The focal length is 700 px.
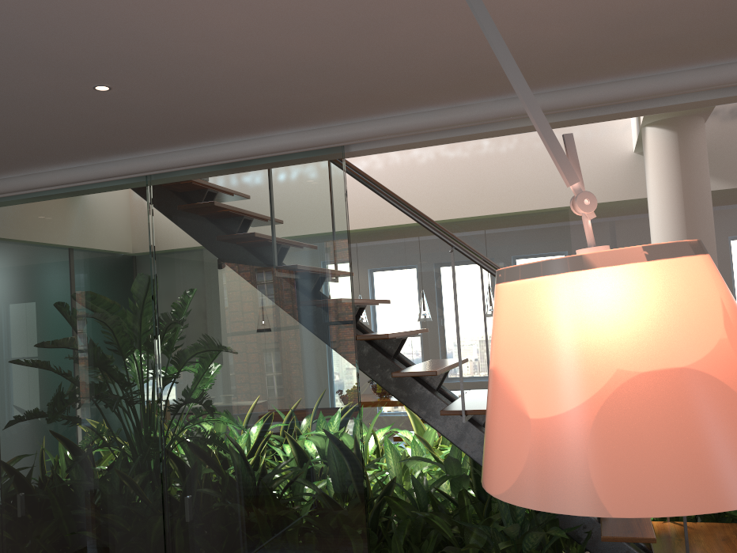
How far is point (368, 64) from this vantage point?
6.98 ft

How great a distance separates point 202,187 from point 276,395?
0.94 metres

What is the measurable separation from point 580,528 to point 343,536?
40.1 inches

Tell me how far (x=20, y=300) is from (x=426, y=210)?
2808 mm

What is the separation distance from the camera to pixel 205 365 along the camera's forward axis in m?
2.97

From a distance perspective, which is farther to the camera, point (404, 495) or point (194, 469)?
point (404, 495)

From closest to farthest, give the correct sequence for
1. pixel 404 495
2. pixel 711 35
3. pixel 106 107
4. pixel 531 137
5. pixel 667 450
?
pixel 667 450
pixel 711 35
pixel 106 107
pixel 404 495
pixel 531 137

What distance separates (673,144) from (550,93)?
171 cm

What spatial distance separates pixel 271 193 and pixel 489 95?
0.97 meters

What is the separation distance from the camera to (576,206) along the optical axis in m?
0.80

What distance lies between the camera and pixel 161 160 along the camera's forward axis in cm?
295

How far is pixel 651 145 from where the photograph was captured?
12.9ft

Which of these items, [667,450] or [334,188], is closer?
[667,450]

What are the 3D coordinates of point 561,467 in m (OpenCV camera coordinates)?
(0.18, 0.18, 0.66)

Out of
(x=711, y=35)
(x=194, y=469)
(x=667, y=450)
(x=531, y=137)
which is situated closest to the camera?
(x=667, y=450)

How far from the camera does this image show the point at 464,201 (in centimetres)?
502

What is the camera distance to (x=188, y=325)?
300 cm

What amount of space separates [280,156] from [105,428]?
144 centimetres

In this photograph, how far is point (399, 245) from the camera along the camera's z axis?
17.4 ft

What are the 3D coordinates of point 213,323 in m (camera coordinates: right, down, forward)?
(-0.66, 0.20, 2.96)

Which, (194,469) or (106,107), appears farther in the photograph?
(194,469)

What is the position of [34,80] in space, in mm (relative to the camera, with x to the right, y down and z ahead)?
(-986, -578, 2068)

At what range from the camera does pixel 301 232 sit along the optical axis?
286 centimetres
